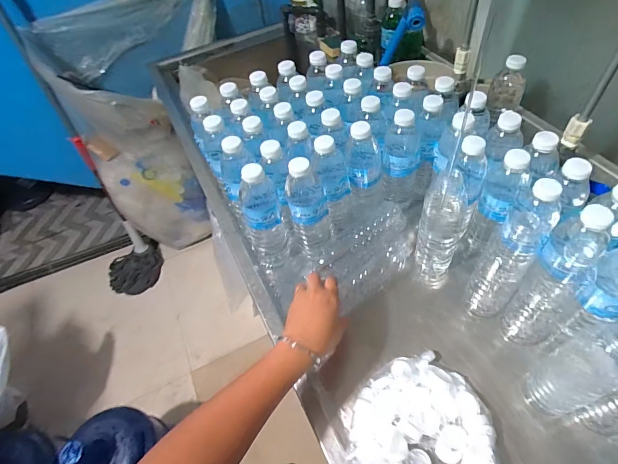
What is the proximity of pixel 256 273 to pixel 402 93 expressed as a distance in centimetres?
40.3

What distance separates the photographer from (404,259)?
24.24 inches

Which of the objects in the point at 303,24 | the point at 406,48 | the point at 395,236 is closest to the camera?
the point at 395,236

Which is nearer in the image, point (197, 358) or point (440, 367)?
point (440, 367)

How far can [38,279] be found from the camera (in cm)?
187.8

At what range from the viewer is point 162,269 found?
182.3 centimetres

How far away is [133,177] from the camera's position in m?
1.45

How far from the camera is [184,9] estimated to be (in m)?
1.32

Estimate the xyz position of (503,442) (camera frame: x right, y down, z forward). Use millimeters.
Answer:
(252, 271, 445)

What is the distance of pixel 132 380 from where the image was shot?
57.22 inches

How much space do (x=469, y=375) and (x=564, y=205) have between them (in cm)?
27.5

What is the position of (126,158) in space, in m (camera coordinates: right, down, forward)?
(-0.682, -0.278, 1.400)

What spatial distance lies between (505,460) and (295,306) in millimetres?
328

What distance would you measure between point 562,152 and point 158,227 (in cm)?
154.4

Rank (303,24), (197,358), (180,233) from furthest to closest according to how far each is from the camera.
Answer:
(180,233) > (197,358) > (303,24)

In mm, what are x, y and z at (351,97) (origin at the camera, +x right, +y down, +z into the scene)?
(78, -243, 642)

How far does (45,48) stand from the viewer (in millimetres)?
1225

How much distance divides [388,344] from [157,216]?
1316mm

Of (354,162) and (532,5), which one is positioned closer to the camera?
(354,162)

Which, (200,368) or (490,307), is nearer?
(490,307)

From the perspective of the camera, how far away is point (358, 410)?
0.48 meters

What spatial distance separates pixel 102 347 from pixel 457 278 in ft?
5.43

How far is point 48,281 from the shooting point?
1.81 metres
